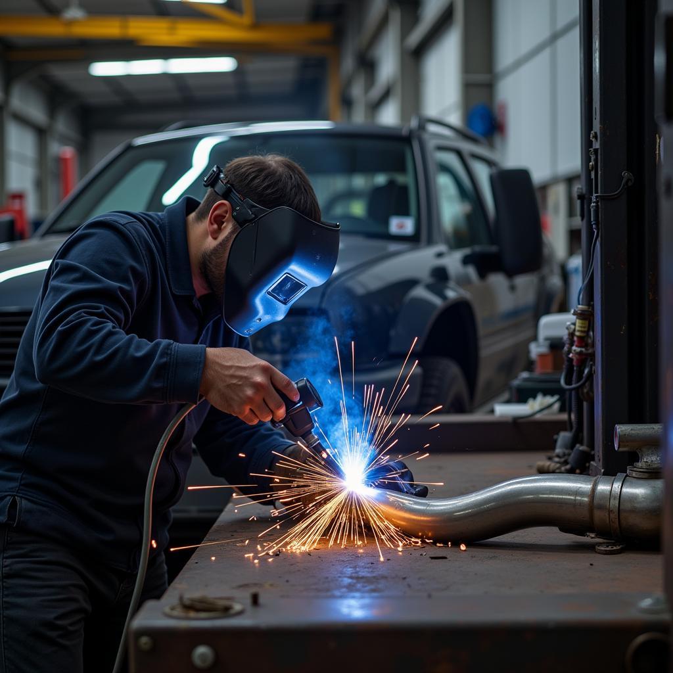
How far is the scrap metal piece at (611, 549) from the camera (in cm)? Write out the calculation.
Edge pixels: (594, 548), (624, 548)
Actual span ≈ 5.9 cm
Span in the image = 624 - 594 = 30 px
Focal length ≈ 890 px
Depth = focal length * actual span / span in the image = 890 * 5.9 / 30 = 175.0 cm
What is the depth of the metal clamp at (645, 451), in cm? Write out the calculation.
Edge pixels: (638, 423), (638, 478)
Actual span ≈ 10.9 cm
Span in the image = 478 - 423 = 55 px
Depth = focal length * actual span / span in the image = 890 * 10.9 / 55 = 176.4 cm
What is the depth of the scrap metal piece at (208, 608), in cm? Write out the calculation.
Edge pixels: (164, 608), (244, 610)
Actual span ≈ 11.3 cm
Span in the image = sqrt((244 - 164)^2 + (610 - 608)^2) = 80 px
Depth = focal length * actual span / span in the image = 890 * 11.3 / 80 = 125.7 cm
